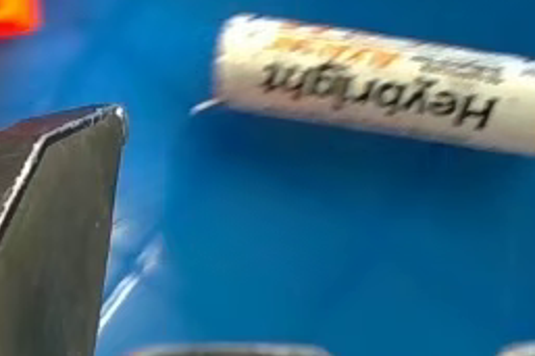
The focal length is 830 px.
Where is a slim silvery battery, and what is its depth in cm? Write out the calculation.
Location: (384, 84)
Opposite edges: (375, 132), (388, 35)
Size in pixels = √((388 - 375)² + (132 - 35)²) = 98 px
Real size ≈ 1.4 cm
Depth = focal length × real size / size in pixels = 830 × 1.4 / 98 = 11.9 cm
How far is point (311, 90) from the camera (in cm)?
11.5
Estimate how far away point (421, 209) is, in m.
0.121
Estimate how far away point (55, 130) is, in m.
0.082
